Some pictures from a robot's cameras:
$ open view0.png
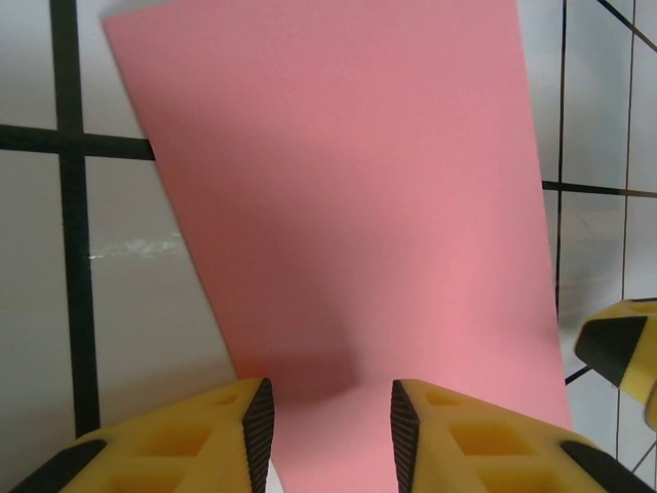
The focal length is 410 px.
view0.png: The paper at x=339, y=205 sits 10.8 cm from the camera.
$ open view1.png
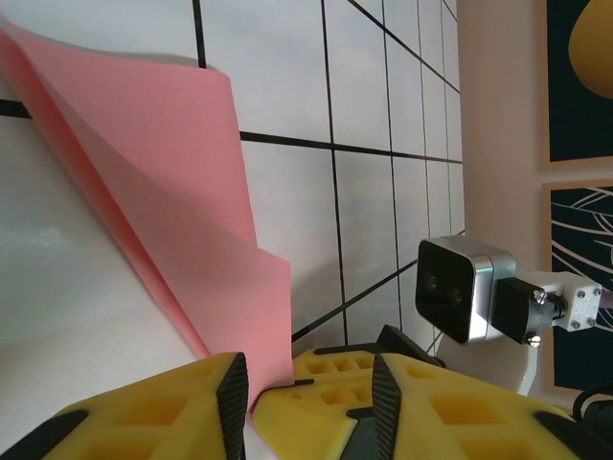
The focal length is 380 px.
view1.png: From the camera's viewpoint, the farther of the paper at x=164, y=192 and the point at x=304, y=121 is the point at x=304, y=121.
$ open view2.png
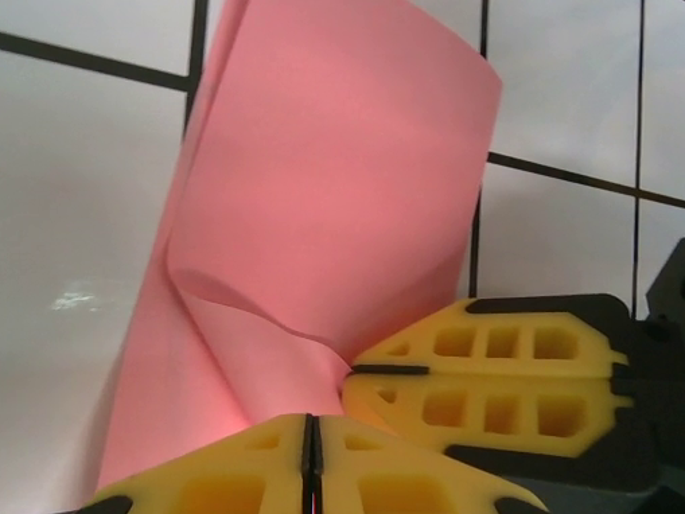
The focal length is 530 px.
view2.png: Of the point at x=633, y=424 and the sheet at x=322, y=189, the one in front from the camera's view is the point at x=633, y=424.
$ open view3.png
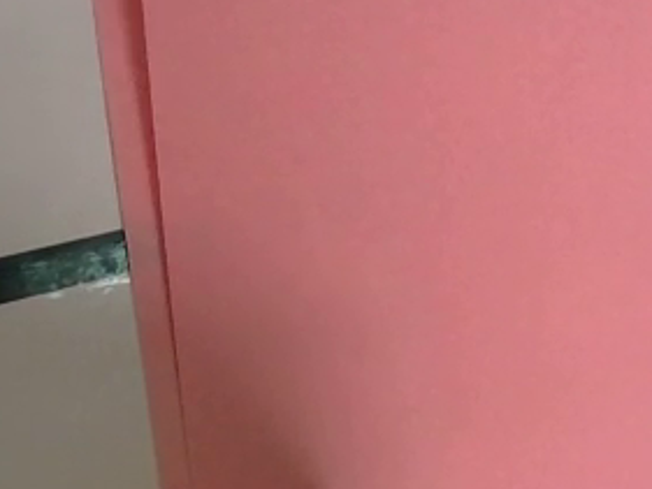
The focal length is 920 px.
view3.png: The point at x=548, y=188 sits 10.7 cm from the camera.
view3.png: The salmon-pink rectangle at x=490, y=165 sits 10.3 cm from the camera.
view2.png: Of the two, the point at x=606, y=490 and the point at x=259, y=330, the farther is the point at x=259, y=330.
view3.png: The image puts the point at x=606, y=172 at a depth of 11.1 cm.
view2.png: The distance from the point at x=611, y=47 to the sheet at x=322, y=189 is 15.9 cm.
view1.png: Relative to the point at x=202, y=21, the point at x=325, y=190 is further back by 7.7 cm.
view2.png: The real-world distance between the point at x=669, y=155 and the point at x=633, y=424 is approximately 18.8 cm.
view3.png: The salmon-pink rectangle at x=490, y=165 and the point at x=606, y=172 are 1.7 cm apart.
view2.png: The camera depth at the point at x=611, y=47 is 22.8 cm.
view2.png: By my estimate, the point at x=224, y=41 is 13.1 cm from the camera.
